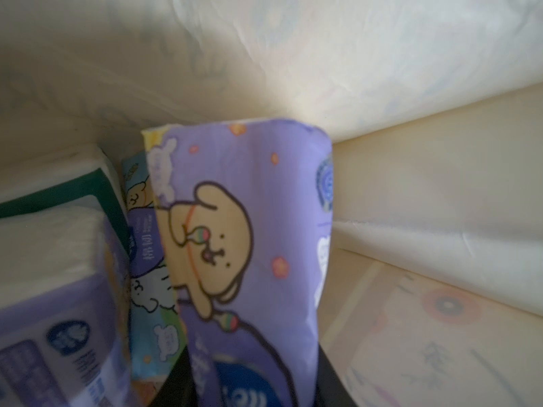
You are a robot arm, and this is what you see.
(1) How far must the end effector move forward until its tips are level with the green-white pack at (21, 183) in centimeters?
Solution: about 3.4 cm
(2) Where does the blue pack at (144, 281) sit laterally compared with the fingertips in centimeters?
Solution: 6.2 cm to the left
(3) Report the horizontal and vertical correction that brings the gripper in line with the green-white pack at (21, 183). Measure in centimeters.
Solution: 10.8 cm to the left, 4.8 cm up
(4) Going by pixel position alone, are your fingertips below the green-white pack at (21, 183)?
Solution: yes
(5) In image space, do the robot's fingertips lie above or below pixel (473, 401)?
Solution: above
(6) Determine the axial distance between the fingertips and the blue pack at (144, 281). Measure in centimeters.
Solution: about 3.1 cm
